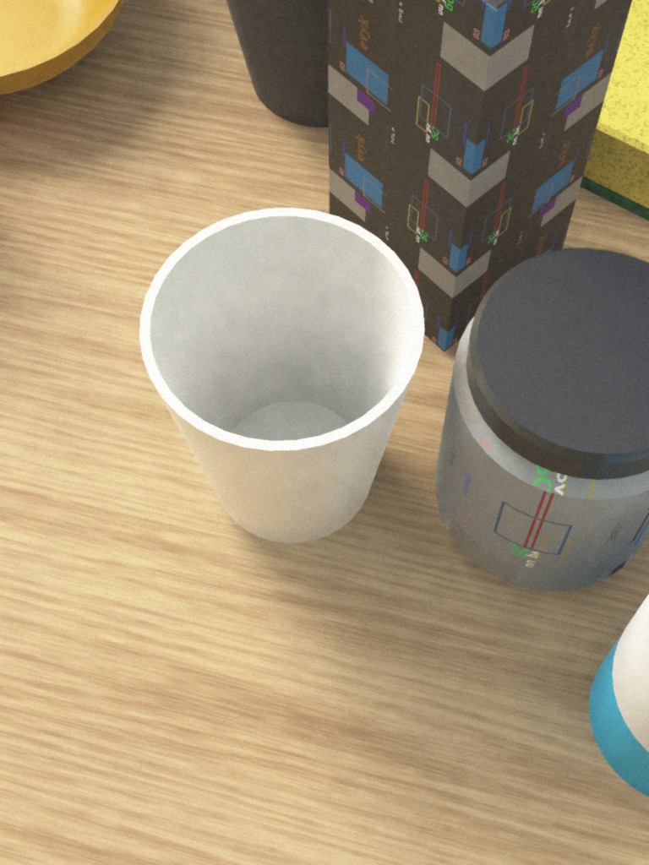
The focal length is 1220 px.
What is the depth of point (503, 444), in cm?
36.2
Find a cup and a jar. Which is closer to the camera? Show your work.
Cup: pixel (284, 362), depth: about 44.6 cm
Jar: pixel (552, 422), depth: about 34.7 cm
Compare the depths: 34.7 < 44.6
Closer: jar
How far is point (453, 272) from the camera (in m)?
0.432
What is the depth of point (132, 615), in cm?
43.2
